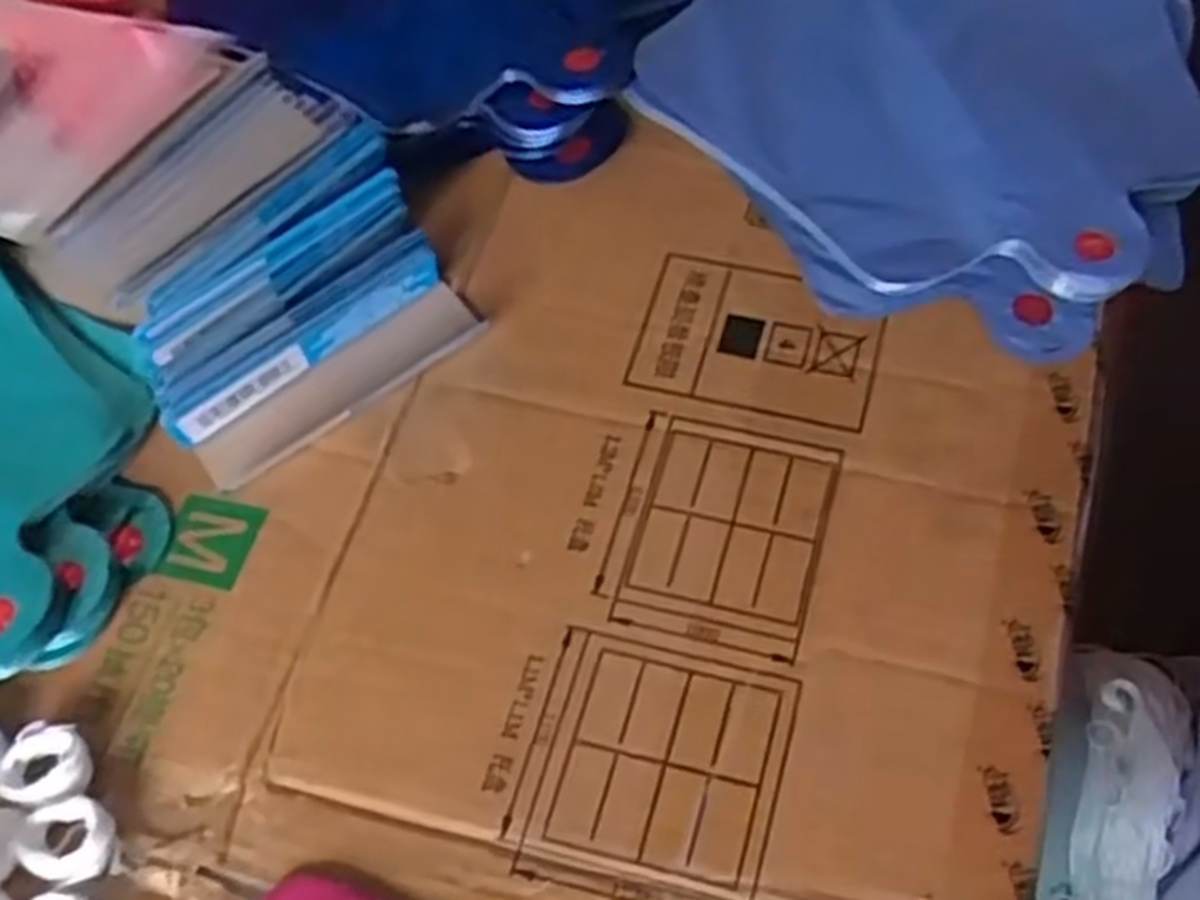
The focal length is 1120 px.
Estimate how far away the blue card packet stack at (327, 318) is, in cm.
41.7
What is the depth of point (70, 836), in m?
0.337
